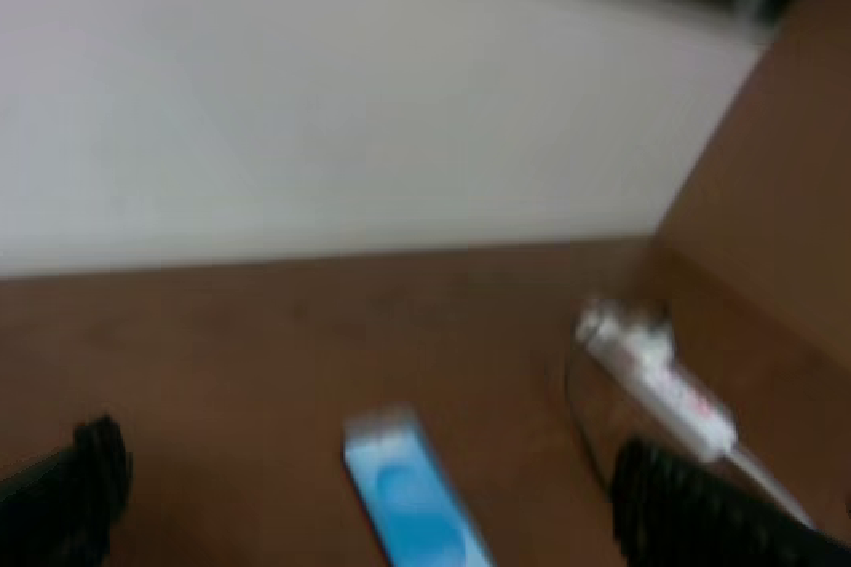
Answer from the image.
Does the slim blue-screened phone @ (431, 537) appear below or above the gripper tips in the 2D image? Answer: Below.
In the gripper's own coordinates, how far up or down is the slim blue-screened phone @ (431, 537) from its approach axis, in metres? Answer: Down: 0.281m.
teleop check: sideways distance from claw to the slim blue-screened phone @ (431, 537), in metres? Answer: Right: 0.048m.
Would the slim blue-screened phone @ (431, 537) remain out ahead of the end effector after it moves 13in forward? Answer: No.
